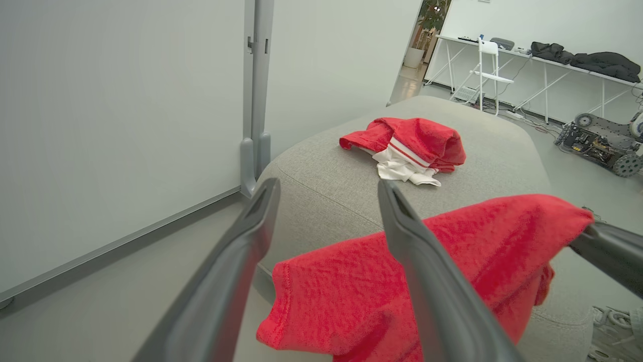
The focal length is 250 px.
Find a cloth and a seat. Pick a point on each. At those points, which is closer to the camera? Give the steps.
Cloth: pixel (416, 145), depth: about 38.6 cm
Seat: pixel (488, 47), depth: about 265.9 cm
Depths: 38.6 < 265.9
Answer: cloth
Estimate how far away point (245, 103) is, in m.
0.65
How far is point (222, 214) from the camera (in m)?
0.75
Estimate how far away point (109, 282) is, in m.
0.51
